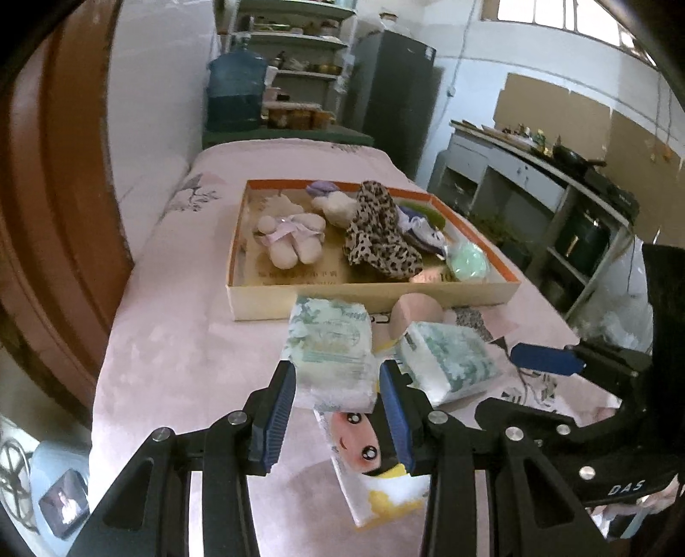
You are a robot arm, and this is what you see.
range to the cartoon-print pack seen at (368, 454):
0.13 m
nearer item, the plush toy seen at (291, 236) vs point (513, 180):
The plush toy seen at (291, 236)
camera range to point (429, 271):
0.28 m
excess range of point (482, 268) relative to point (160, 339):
0.09 m
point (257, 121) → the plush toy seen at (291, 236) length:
1.09 m
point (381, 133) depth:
2.00 m
